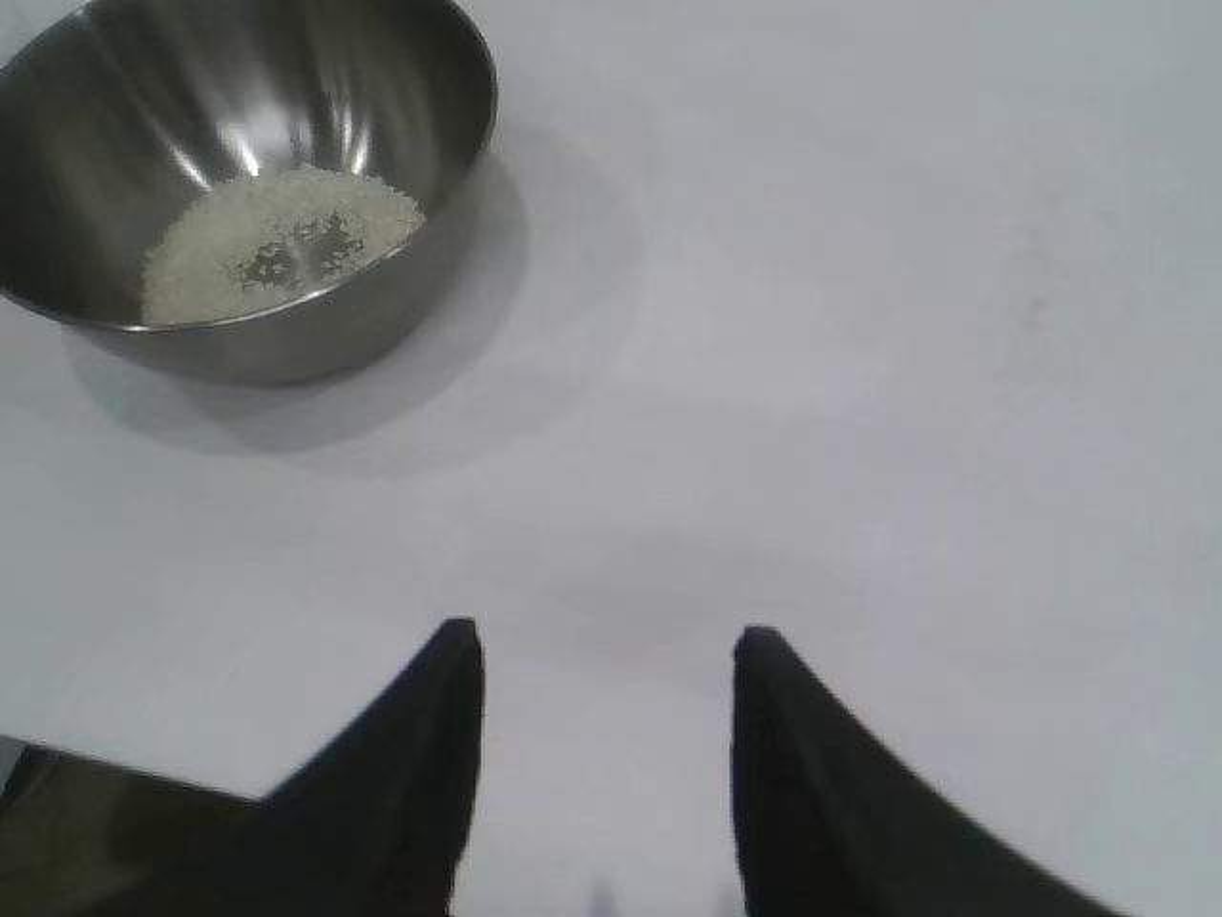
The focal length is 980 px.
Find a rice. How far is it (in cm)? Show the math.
Location: (264, 239)
Edge pixels: (144, 279), (401, 193)
Size in pixels = √((401 − 144)² + (279 − 193)²) = 271 px
Real size ≈ 11.4 cm
Depth = focal length × real size ÷ size in pixels = 980 × 11.4 ÷ 271 = 41.2 cm
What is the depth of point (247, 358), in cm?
35.0
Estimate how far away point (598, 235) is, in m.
0.437
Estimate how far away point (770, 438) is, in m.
0.376
